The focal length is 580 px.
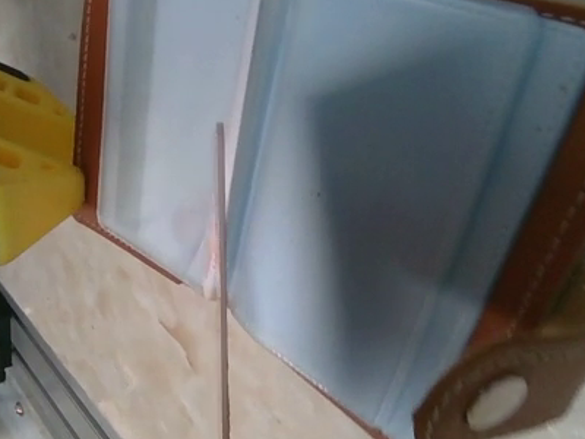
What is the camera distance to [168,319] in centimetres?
21.7

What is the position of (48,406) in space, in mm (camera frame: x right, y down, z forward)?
(-151, 116, 336)

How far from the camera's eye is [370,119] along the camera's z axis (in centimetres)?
12.6

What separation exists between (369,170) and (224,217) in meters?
0.050

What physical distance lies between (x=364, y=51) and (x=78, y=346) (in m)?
0.229

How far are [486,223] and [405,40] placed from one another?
39 millimetres

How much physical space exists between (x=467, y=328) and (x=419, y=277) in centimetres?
1.4

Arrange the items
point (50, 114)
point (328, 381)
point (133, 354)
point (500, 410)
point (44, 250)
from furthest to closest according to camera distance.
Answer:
point (44, 250) > point (133, 354) > point (50, 114) > point (328, 381) > point (500, 410)

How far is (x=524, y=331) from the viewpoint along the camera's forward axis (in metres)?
0.113

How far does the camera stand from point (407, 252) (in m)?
0.124

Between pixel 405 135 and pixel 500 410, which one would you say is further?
pixel 405 135

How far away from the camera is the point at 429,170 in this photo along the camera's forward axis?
0.118 metres

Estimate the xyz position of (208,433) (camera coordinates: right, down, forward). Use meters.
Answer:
(-0.032, 0.081, 0.211)

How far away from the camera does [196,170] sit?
0.166 metres

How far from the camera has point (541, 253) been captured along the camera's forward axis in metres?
0.108

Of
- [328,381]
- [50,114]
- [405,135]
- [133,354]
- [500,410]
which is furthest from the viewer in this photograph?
[133,354]

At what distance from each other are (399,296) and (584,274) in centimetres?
3.5

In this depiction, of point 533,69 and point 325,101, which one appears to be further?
point 325,101

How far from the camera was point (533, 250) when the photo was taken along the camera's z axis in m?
0.109

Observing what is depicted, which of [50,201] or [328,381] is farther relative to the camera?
[50,201]

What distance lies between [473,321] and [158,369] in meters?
0.150

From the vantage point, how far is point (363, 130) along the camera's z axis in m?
0.128

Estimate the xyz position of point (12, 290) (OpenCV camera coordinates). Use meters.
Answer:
(-0.178, 0.045, 0.347)
